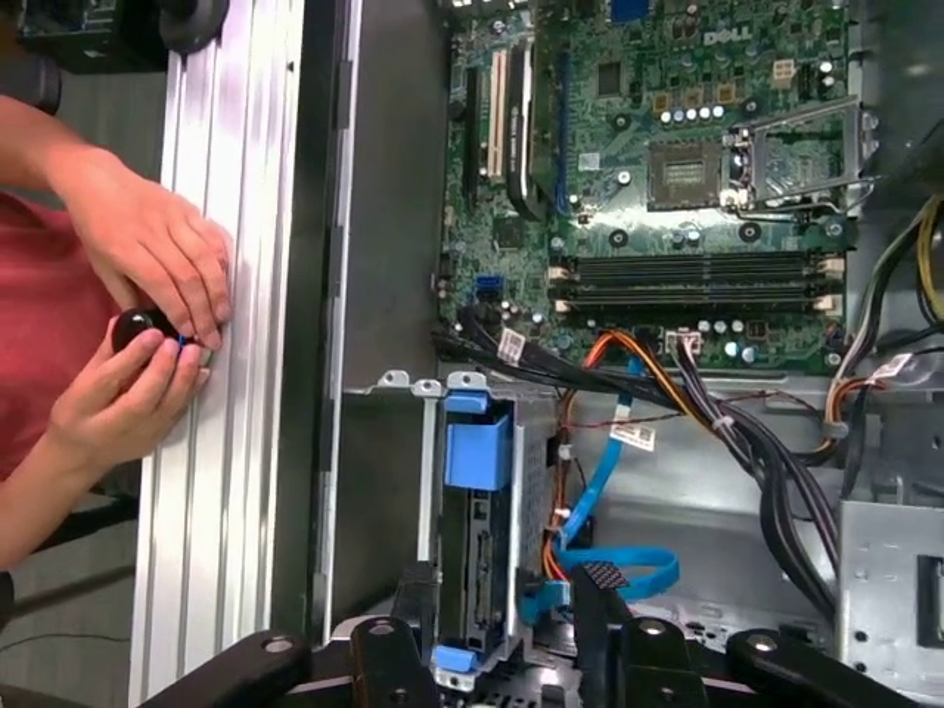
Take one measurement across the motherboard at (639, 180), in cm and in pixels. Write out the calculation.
True span ≈ 24.8 cm
Edges: (447, 173), (856, 190)
Apparent span = √((856 - 447)² + (190 - 173)²) = 409 px
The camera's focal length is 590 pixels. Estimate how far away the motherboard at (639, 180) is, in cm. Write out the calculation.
Depth = focal length · true span / apparent span = 590 · 24.8 / 409 = 35.8 cm
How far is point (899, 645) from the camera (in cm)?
18.4
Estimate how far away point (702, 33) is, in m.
0.35
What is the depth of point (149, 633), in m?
0.51
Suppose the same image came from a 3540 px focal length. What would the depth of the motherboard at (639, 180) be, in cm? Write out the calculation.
Depth = focal length · true span / apparent span = 3540 · 24.8 / 409 = 214.7 cm
